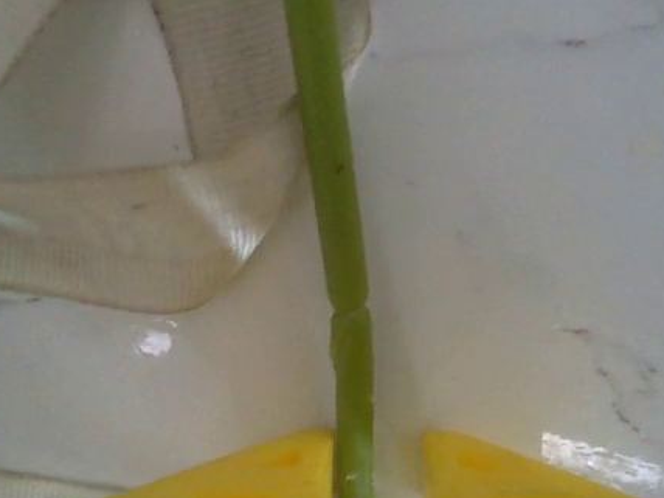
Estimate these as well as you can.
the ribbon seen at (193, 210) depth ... 7.9cm
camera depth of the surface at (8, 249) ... 8.3cm
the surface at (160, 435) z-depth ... 9.2cm
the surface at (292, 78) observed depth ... 7.3cm
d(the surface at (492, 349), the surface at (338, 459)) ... 2.8cm
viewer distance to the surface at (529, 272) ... 7.9cm
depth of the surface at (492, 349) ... 8.3cm
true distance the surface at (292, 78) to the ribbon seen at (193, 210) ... 2.1cm
